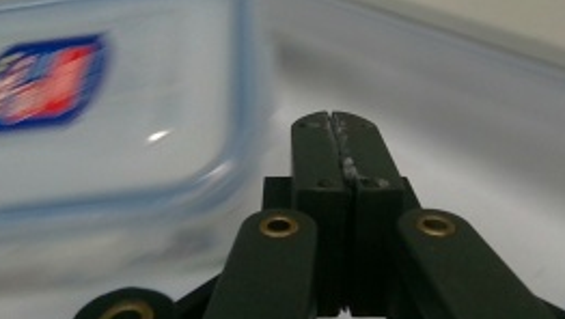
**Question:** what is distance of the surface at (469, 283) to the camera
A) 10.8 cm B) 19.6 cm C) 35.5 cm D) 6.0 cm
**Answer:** D

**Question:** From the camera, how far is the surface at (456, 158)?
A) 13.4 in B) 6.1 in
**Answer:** B

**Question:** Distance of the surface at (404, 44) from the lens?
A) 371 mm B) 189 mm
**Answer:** B

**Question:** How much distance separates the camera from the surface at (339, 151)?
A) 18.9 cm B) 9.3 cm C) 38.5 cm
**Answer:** B

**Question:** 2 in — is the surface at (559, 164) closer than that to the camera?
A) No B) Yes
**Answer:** A

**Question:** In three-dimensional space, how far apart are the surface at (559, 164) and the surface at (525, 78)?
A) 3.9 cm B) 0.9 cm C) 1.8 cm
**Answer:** A

